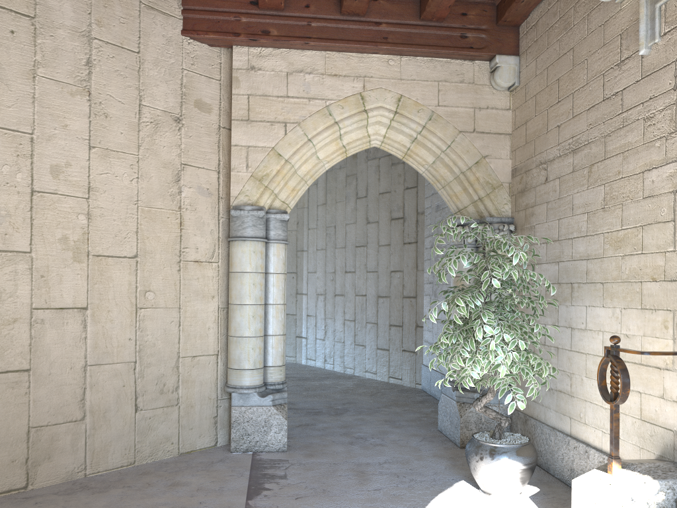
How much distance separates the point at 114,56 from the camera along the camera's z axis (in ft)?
12.2

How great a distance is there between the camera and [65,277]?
350 centimetres

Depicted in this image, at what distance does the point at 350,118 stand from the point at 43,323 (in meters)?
2.50

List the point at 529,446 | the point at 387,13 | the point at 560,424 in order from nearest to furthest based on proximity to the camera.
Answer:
the point at 529,446, the point at 560,424, the point at 387,13

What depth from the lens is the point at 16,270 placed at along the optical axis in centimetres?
329

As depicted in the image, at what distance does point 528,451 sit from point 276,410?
1774mm

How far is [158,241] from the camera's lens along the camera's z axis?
3960 millimetres

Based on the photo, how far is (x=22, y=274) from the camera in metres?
3.32

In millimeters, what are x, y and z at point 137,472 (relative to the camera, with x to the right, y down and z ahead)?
(-1265, 1206, 3693)

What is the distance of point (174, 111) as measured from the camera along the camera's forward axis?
4058 mm

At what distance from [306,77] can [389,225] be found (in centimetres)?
342

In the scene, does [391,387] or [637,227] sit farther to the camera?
[391,387]

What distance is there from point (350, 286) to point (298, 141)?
408cm

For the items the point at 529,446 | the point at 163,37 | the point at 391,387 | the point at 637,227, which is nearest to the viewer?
the point at 637,227

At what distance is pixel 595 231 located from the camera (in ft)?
10.9

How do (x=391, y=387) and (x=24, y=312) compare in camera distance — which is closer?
(x=24, y=312)

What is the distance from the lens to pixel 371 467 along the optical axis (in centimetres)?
387

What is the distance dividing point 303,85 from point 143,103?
1.15 meters

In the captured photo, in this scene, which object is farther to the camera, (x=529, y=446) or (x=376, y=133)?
(x=376, y=133)

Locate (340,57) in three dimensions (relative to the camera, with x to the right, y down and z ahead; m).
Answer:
(0.02, -1.67, 4.36)

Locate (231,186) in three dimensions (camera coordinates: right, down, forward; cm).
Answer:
(-77, -68, 425)

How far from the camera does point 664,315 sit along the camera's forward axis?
8.96ft

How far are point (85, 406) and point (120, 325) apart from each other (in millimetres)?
533
